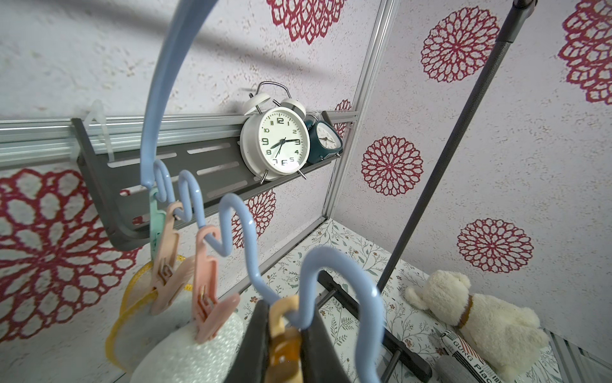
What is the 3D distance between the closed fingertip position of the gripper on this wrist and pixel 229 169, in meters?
0.262

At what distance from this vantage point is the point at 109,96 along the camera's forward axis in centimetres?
24.3

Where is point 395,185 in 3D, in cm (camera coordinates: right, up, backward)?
(39.9, 1.4, -81.8)

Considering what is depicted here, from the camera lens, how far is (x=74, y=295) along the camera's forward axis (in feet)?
0.997

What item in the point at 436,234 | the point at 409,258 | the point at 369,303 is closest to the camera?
the point at 369,303

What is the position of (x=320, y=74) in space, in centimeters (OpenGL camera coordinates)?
(7.7, 28.4, -56.3)

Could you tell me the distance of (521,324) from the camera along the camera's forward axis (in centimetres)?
51.2

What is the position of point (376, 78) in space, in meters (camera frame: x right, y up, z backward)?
(0.305, 0.374, -0.766)

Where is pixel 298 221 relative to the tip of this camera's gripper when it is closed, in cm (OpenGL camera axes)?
(2.6, -6.3, -73.2)

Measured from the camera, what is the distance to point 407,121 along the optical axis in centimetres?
74.0

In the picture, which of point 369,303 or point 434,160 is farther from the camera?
point 434,160

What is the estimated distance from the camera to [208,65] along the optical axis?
1.017 ft

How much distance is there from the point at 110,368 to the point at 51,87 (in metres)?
0.455

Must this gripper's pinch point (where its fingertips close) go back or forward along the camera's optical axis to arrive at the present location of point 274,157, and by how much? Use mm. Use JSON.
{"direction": "forward", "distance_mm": 256}

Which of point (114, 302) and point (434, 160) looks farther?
point (434, 160)

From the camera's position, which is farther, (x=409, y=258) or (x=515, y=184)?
(x=409, y=258)

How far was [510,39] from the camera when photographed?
0.279 metres

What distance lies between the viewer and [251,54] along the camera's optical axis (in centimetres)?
36.8

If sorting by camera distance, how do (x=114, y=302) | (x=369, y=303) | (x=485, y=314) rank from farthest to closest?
(x=485, y=314), (x=114, y=302), (x=369, y=303)

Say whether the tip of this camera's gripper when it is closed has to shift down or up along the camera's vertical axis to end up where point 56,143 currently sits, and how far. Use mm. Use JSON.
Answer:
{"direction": "up", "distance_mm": 92}

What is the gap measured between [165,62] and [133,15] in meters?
0.228

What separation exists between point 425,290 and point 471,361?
0.168 metres

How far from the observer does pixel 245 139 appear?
1.140 ft

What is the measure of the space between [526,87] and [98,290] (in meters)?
1.015

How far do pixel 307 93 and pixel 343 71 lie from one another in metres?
0.183

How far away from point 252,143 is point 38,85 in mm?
227

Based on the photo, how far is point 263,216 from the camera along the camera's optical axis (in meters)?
0.615
